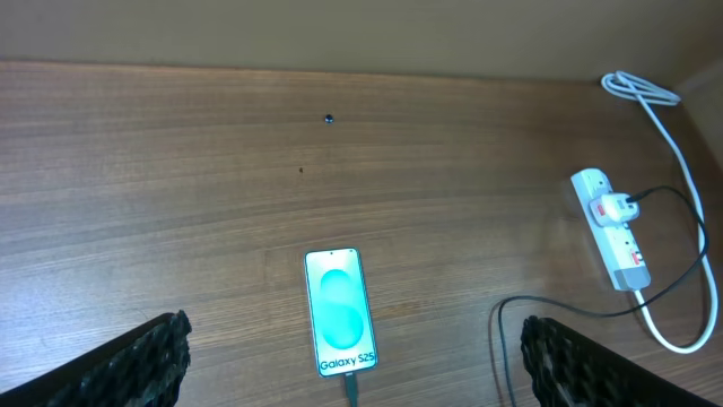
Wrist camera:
**From the camera's view, does putting your hand on the left side of the phone and pushing move the phone toward the socket?**
yes

**In a left-right mirrored copy of the photo, which side of the socket is the phone on, left or right?**
right

